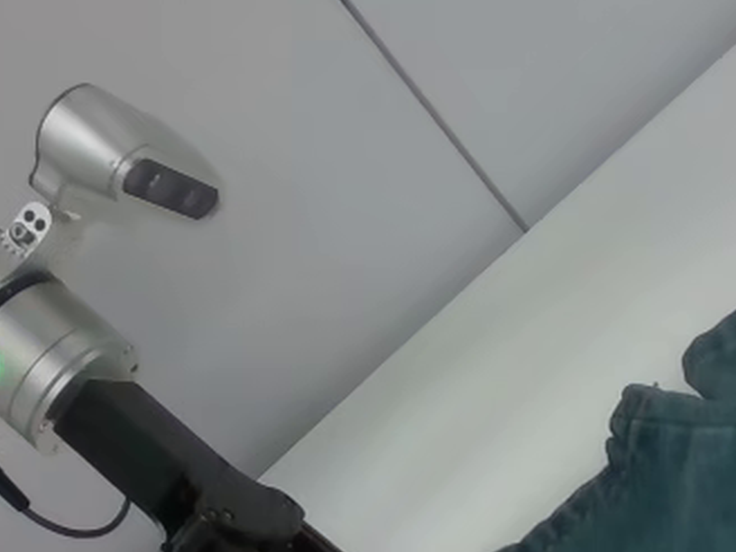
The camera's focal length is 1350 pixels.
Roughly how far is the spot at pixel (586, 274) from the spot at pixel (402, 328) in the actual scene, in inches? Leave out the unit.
6.3
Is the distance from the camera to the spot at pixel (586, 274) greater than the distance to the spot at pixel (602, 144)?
No
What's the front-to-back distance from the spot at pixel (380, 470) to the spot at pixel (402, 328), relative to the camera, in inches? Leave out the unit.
5.8
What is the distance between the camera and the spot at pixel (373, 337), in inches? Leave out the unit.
33.9
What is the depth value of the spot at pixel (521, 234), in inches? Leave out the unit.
34.5
